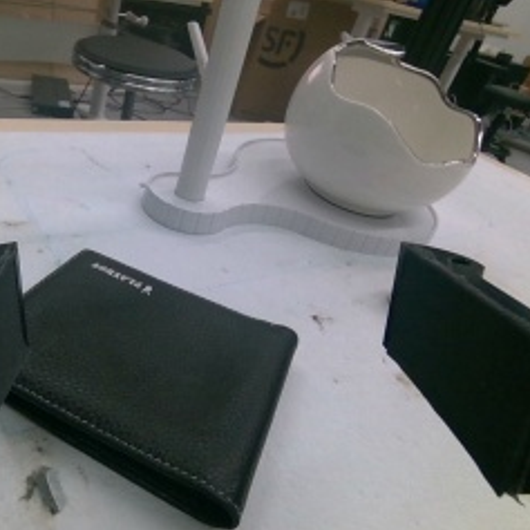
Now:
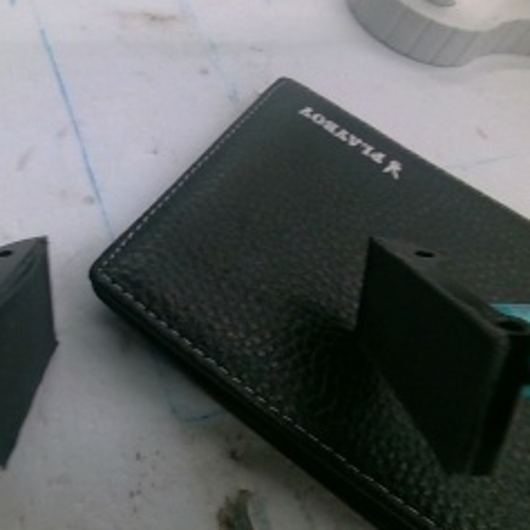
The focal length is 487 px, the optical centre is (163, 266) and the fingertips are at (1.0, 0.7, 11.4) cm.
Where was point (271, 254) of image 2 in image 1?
[73, 338]
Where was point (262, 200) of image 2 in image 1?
[66, 311]
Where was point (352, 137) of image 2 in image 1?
[123, 276]
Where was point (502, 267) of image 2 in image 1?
[207, 333]
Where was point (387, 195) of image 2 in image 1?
[143, 303]
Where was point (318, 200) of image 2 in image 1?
[100, 309]
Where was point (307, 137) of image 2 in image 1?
[95, 278]
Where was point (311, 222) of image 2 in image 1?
[91, 321]
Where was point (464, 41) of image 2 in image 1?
[208, 219]
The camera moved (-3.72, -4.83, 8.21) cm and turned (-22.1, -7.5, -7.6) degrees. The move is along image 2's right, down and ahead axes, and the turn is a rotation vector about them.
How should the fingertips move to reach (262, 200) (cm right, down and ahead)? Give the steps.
In image 1: (66, 311)
Lens distortion: small
Without the rotation = (66, 311) rotated by (22.1, 7.5, 7.6) degrees = (136, 110)
Shift in x = 136 - 262 = -126 px
Pixels from centre = 136 - 163 = -27 px
Depth = (focal length × move right - pixels from centre × move ahead) / shift = (487 × (-3.72) - (-27) × 8.21) / (-126) = (-1811.64 - (-221.67)) / (-126) = -1589.97 / (-126) = 12.6 cm
Right of the camera = (x - centre x) × depth / focal length = (262 - 163) × 12.6 / 487 = 2.6 cm
Down from the camera = (y - centre y) × depth / focal length = (200 - 266) × 12.6 / 487 = -1.7 cm
From the fingertips = (right, down, depth) - fingertips = (2.6, -1.7, 12.6) - (1.0, 0.7, 11.4) = (1.6, -2.4, 1.2) cm
Between the fingers? no
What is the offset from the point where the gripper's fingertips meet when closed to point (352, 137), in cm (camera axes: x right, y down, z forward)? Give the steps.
In image 1: (123, 276)
Lens distortion: small
Without the rotation = (123, 276) rotated by (22.1, 7.5, 7.6) degrees = (199, 79)
Shift in x = 199 - 352 = -153 px
Pixels from centre = 199 - 163 = 36 px
Depth = (focal length × move right - pixels from centre × move ahead) / shift = (487 × (-3.72) - 36 × 8.21) / (-153) = (-1811.64 - 295.56) / (-153) = -2107.2 / (-153) = 13.8 cm
Right of the camera = (x - centre x) × depth / focal length = (352 - 163) × 13.8 / 487 = 5.4 cm
Down from the camera = (y - centre y) × depth / focal length = (137 - 266) × 13.8 / 487 = -3.7 cm
From the fingertips = (right, down, depth) - fingertips = (5.4, -3.7, 13.8) - (1.0, 0.7, 11.4) = (4.4, -4.4, 2.4) cm
Between the fingers? no
